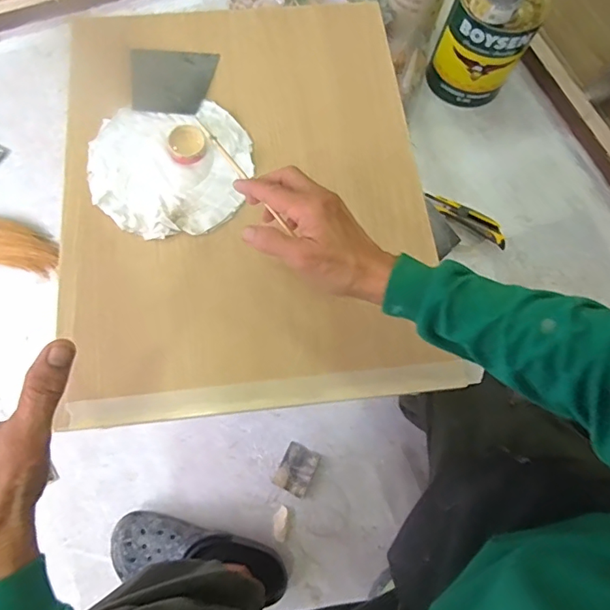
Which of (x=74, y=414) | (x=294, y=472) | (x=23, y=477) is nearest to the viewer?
(x=23, y=477)

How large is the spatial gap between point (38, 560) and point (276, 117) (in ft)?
1.548

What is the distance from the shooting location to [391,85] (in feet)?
1.891

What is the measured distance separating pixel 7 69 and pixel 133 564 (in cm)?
101.1

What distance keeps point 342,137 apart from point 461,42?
514 mm

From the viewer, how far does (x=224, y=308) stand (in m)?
0.492

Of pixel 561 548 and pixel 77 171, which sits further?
pixel 77 171

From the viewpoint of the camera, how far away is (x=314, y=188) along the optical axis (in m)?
0.413

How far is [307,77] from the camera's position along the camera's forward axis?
0.561 metres

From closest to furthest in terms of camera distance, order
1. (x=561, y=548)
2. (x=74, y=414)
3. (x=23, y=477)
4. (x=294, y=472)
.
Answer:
1. (x=23, y=477)
2. (x=561, y=548)
3. (x=74, y=414)
4. (x=294, y=472)

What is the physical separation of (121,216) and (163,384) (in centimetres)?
18.6

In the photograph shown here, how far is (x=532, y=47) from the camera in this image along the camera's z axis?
1013 millimetres

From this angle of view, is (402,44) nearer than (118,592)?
No

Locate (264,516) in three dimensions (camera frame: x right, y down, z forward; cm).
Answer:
(-6.5, 33.0, 78.4)

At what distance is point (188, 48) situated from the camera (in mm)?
574

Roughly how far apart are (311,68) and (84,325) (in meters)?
0.394

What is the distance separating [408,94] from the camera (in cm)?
95.4

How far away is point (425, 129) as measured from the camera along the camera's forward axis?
3.210 ft

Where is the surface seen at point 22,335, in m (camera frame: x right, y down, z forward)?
(-0.497, 0.053, 0.830)

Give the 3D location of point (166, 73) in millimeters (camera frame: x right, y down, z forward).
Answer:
(-169, -282, 558)

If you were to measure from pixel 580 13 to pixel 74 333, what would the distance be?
186.1 centimetres

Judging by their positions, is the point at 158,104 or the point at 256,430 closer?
the point at 158,104

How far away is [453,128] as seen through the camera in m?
0.992
